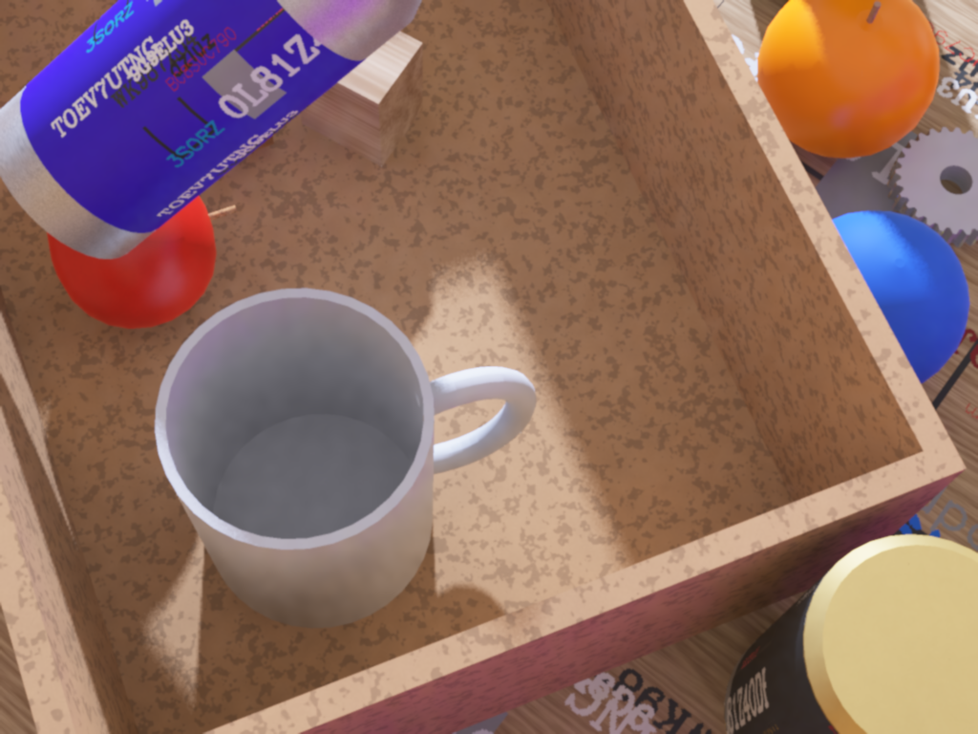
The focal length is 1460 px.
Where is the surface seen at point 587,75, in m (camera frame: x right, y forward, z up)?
(0.040, 0.587, 0.117)

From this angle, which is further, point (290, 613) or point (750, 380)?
point (750, 380)

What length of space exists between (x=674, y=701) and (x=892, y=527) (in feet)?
0.328

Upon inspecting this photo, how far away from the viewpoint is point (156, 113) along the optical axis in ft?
1.390

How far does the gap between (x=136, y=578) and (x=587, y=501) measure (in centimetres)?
16.1

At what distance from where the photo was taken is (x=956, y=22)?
61.4 centimetres

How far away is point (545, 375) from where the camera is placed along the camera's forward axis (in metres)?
0.544

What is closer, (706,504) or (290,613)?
(290,613)

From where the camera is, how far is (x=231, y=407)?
0.489m

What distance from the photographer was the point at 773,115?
453 mm

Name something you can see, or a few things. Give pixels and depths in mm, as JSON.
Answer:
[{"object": "mug", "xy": [317, 450], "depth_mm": 525}]

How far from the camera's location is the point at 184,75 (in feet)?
1.370

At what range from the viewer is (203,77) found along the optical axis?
0.417 metres

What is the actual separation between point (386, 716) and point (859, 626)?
13.2cm

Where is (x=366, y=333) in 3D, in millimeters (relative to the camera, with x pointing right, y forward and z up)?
(-38, 448, 10)

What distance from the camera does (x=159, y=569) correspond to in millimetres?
510

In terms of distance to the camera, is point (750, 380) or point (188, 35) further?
point (750, 380)

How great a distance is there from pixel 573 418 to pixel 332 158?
141 millimetres
